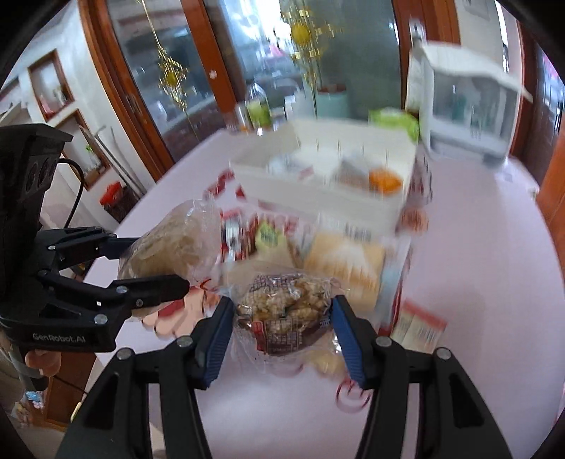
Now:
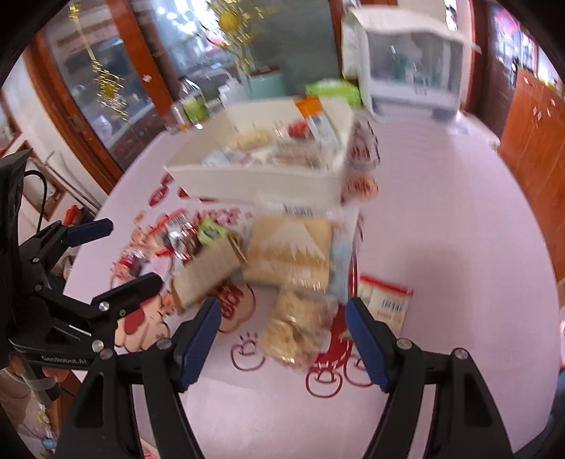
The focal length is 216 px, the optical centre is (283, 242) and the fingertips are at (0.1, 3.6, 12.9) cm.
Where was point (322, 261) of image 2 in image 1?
[374, 284]
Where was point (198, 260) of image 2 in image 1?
[252, 261]
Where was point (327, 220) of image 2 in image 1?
[381, 246]
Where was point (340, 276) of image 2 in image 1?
[386, 300]
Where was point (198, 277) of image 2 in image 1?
[251, 278]
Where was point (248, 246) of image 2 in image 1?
[306, 258]
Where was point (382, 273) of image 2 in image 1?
[423, 303]
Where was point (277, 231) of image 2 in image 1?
[336, 249]
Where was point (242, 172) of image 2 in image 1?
[307, 186]
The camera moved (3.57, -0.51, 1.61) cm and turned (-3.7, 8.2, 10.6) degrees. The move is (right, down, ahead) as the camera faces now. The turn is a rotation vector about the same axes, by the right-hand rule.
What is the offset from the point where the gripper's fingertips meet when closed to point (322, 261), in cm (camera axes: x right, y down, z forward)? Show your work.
Match in image 1: (374, 284)
Lens distortion: too large to triangulate
Estimated depth ≈ 24.3 cm
Right of the camera = (x - centre x) · depth / focal length = (322 - 283) · 24.3 / 216 = 4.4 cm
Down from the camera = (y - centre y) · depth / focal length = (261 - 242) · 24.3 / 216 = 2.1 cm
From the fingertips = (right, down, depth) - fingertips = (4.4, 2.1, 24.3) - (0.1, 3.6, 12.9) = (4.3, -1.5, 11.4) cm
Between the fingers? no
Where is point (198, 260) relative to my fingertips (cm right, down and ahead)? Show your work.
Match in image 1: (252, 261)
Lens distortion: too large to triangulate
Estimated depth ≈ 28.2 cm
Right of the camera ≈ -11.7 cm
Down from the camera ≈ 2.4 cm
From the fingertips = (right, down, depth) - fingertips = (-11.7, 2.4, 28.2) - (0.1, 3.6, 12.9) = (-11.8, -1.2, 15.3) cm
Between the fingers? no
